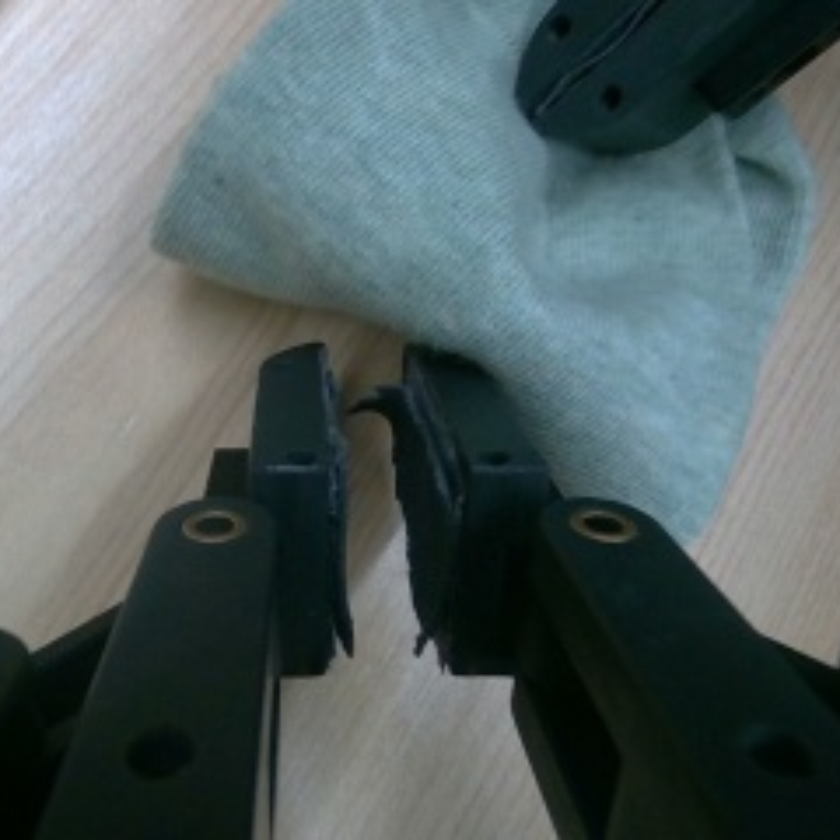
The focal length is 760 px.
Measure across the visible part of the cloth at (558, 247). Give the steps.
Physical size ≈ 7.4 cm
Endpoints: (217, 95), (763, 339)
Size in pixels = sqrt((763 - 217)^2 + (339 - 95)^2) = 598 px
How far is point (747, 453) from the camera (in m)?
0.12
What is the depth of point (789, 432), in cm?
12.7
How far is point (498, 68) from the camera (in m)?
0.10
